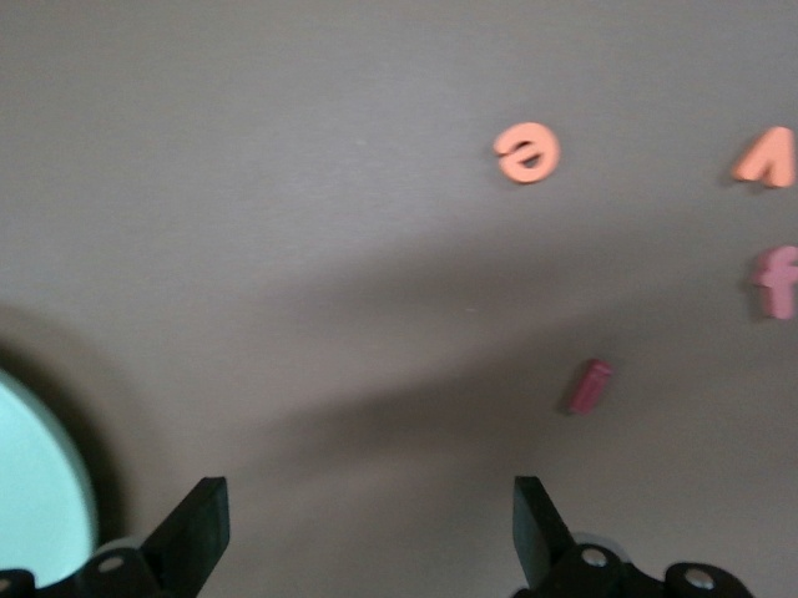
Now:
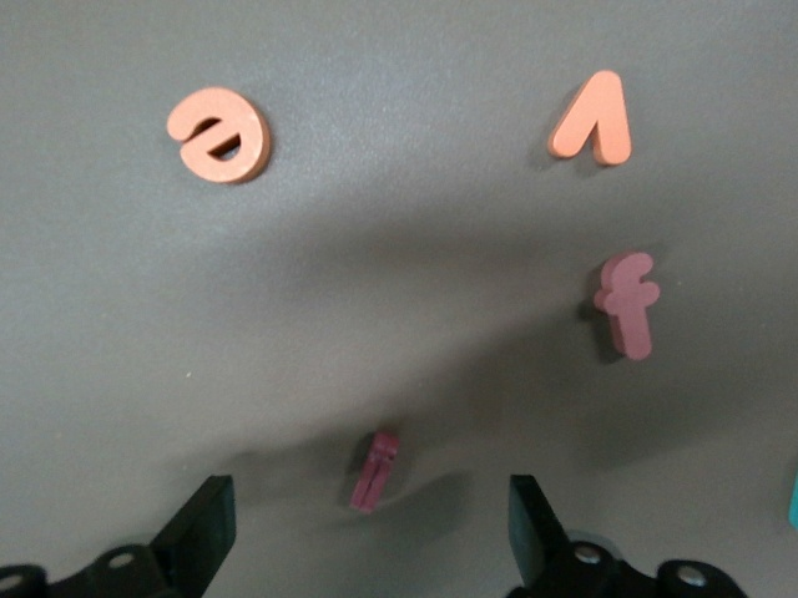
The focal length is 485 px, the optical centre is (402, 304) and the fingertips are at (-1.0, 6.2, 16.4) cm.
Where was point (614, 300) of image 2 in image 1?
[769, 277]
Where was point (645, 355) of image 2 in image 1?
[787, 316]
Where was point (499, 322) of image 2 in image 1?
[682, 286]
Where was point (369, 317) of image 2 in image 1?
[599, 277]
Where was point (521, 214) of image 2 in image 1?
[708, 216]
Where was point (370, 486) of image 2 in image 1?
[589, 395]
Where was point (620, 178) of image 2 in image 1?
[781, 197]
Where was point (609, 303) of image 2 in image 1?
[766, 278]
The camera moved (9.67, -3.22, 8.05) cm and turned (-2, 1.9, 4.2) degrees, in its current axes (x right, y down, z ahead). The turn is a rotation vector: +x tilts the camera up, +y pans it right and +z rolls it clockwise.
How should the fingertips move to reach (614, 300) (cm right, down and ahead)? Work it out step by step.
In image 1: (769, 277)
Lens distortion: small
Corrected for the turn = (769, 277) rotated by (2, -1.9, -4.2) degrees = (742, 235)
Disparity in x = 742 − 614 = 128 px
Pixels from centre = 742 − 402 = 340 px
Depth = (focal length × move right − pixels from centre × move ahead) ÷ disparity = (485 × 9.67 − 340 × 8.05) ÷ 128 = (4689.95 − 2737) ÷ 128 = 1952.95 ÷ 128 = 15.3 cm
Right of the camera = (x − centre x) × depth ÷ focal length = (614 − 402) × 15.3 ÷ 485 = 6.7 cm
Down from the camera = (y − centre y) × depth ÷ focal length = (300 − 304) × 15.3 ÷ 485 = -0.1 cm
Offset = (right, down, depth) − fingertips = (6.7, -0.1, 15.3) − (-1.0, 6.2, 16.4) = (7.7, -6.3, -1.1) cm
Would the fingertips close on that exact spot? no
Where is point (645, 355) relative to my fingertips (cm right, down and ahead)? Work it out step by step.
In image 1: (787, 316)
Lens distortion: small
Corrected for the turn = (787, 316) rotated by (2, -1.9, -4.2) degrees = (761, 272)
Disparity in x = 761 − 645 = 116 px
Pixels from centre = 761 − 402 = 359 px
Depth = (focal length × move right − pixels from centre × move ahead) ÷ disparity = (485 × 9.67 − 359 × 8.05) ÷ 116 = (4689.95 − 2889.95) ÷ 116 = 1800 ÷ 116 = 15.5 cm
Right of the camera = (x − centre x) × depth ÷ focal length = (645 − 402) × 15.5 ÷ 485 = 7.8 cm
Down from the camera = (y − centre y) × depth ÷ focal length = (355 − 304) × 15.5 ÷ 485 = 1.6 cm
Offset = (right, down, depth) − fingertips = (7.8, 1.6, 15.5) − (-1.0, 6.2, 16.4) = (8.8, -4.6, -0.9) cm
Would the fingertips close on that exact spot? no
